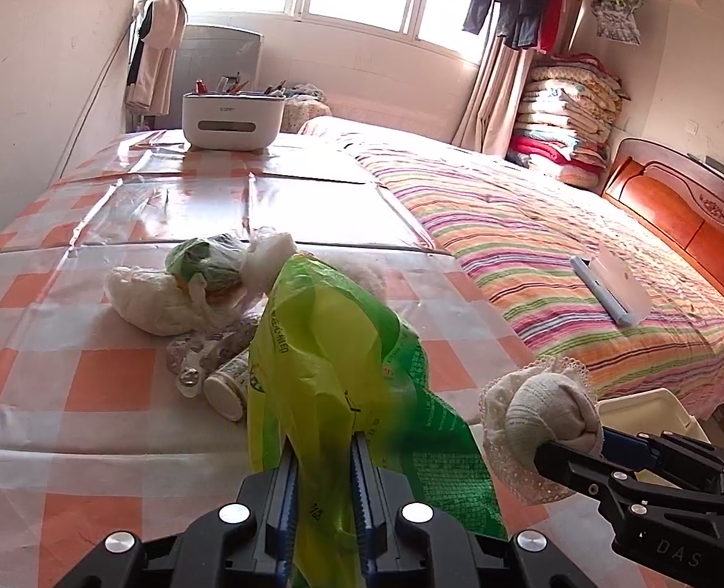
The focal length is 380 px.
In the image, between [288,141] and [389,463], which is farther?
[288,141]

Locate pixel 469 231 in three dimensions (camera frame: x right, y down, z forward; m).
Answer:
(0.167, -0.099, 0.562)

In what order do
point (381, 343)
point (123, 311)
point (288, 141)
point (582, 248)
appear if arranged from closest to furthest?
1. point (381, 343)
2. point (123, 311)
3. point (582, 248)
4. point (288, 141)

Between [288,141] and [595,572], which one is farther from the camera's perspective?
[288,141]

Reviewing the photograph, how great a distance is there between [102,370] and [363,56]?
2.734m

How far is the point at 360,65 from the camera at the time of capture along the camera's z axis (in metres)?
2.319

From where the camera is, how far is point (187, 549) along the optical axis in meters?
0.052

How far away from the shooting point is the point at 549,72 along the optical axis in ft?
7.381

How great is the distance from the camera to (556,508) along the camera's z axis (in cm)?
18.6

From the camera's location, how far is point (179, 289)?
22.9cm

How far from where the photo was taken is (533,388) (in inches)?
6.97

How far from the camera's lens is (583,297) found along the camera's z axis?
468 mm

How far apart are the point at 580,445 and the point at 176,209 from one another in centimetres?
46.1

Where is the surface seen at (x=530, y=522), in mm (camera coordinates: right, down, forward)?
(105, 130, 175)

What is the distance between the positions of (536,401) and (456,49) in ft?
9.983

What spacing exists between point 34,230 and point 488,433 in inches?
19.96

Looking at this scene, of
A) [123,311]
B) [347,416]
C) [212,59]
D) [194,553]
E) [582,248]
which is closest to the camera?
[194,553]

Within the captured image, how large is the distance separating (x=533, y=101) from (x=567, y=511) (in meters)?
2.984

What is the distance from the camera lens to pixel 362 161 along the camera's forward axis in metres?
0.896

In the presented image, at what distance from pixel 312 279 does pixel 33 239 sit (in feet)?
1.311

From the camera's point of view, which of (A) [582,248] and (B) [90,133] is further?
(B) [90,133]

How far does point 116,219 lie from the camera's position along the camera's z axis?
0.369m

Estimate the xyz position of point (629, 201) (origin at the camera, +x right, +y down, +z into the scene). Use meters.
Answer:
(1.764, -0.674, 1.954)
